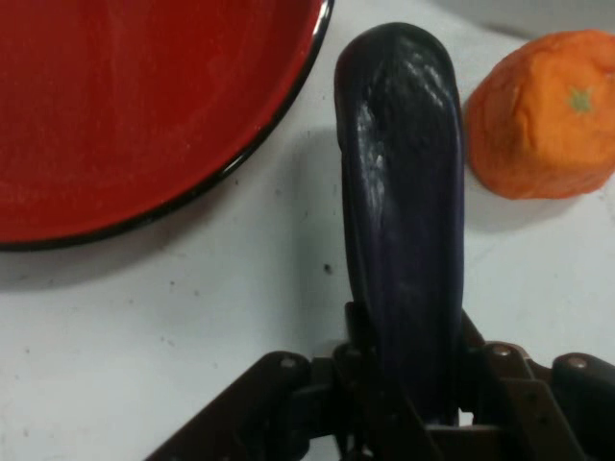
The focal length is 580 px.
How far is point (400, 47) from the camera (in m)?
0.14
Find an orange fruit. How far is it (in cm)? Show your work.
Location: (547, 112)
Opposite edges: (539, 37), (539, 198)
Size in the image = 198 - 37 = 161 px
Real size ~ 5.9 cm
Distance from the camera = focal length * real size / size in the image = 580 * 5.9 / 161 = 21.3 cm
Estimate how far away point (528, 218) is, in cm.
24.9
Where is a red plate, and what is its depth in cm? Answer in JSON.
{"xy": [125, 115], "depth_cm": 24.6}
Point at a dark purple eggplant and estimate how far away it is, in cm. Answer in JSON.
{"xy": [403, 221], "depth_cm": 15.0}
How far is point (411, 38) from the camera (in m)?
0.15
